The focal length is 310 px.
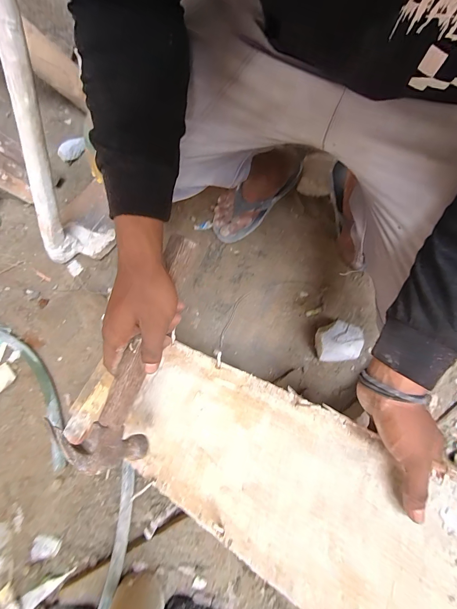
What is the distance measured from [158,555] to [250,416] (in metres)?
0.31

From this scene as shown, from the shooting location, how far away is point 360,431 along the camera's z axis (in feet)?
1.24

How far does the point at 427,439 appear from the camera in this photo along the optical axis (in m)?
0.31

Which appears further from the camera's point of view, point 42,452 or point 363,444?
point 42,452

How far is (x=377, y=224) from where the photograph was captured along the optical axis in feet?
1.35

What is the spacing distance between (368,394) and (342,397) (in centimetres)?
30.7

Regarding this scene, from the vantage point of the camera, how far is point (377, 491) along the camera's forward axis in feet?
1.12

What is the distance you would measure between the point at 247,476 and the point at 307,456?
84mm

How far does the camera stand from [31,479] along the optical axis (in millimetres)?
574

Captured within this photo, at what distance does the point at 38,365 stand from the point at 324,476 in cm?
55.3

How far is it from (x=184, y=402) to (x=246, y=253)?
0.40 m

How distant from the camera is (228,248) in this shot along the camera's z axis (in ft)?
2.47

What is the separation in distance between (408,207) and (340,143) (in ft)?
0.36

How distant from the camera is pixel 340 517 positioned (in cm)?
34.6

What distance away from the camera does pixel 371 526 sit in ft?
1.09

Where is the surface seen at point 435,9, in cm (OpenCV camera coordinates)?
(11.4, -16.3, 17.0)

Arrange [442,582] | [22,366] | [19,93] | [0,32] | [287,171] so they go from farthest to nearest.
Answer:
[287,171]
[22,366]
[19,93]
[0,32]
[442,582]

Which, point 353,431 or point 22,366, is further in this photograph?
point 22,366

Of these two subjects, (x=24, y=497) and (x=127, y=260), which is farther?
(x=24, y=497)

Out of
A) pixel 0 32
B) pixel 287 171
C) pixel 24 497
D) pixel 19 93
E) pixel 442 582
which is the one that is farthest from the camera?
pixel 287 171

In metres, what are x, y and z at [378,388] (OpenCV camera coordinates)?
(0.158, 0.088, 0.325)

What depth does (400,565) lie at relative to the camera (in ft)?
1.02

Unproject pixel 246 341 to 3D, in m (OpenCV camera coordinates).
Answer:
(0.039, 0.082, 0.683)
